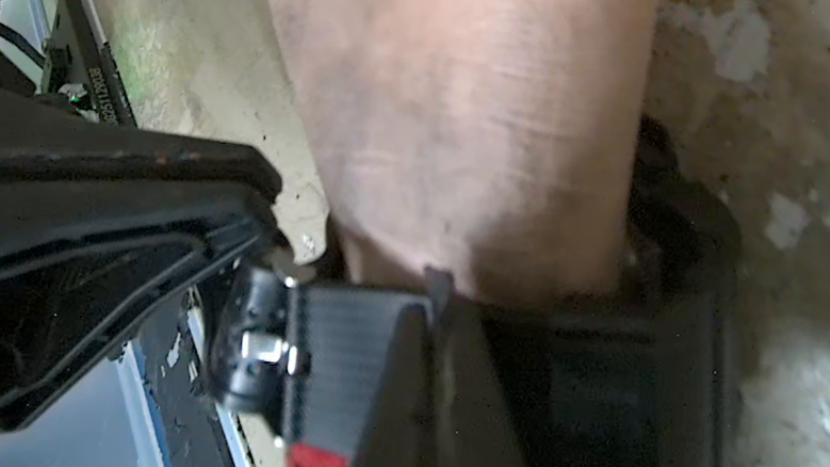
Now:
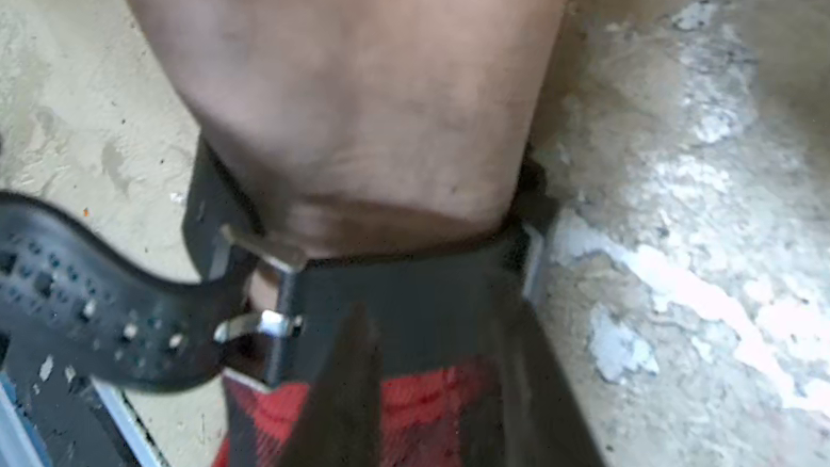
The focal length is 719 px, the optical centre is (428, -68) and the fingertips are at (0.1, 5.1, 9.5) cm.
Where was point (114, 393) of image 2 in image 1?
[229, 414]
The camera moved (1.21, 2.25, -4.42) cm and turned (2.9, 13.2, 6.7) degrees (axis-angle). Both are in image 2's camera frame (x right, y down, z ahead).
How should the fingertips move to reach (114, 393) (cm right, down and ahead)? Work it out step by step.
Same point in image 1: (229, 414)
Lens distortion: small
Corrected for the turn = (229, 414) rotated by (-2.9, -13.2, -6.7) degrees = (94, 549)
Shift in y = 549 - 393 = 156 px
Pixels from centre = 549 - (-68) = 617 px
Depth = (focal length × move down - pixels from centre × move ahead) / shift = (719 × 2.25 - 617 × (-4.42)) / 156 = (1617.75 - (-2727.14)) / 156 = 4344.89 / 156 = 27.9 cm
Right of the camera ≈ -12.2 cm
Down from the camera ≈ 16.7 cm
Offset = (right, down, depth) - fingertips = (-12.2, 16.7, 27.9) - (0.1, 5.1, 9.5) = (-12.3, 11.6, 18.4) cm
Between the fingers? no
